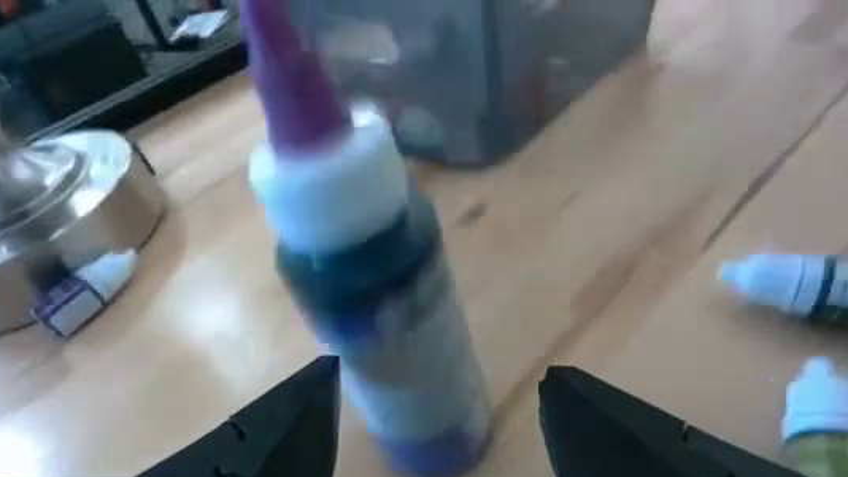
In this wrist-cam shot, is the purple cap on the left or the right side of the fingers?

left

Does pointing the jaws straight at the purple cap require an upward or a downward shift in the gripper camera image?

up

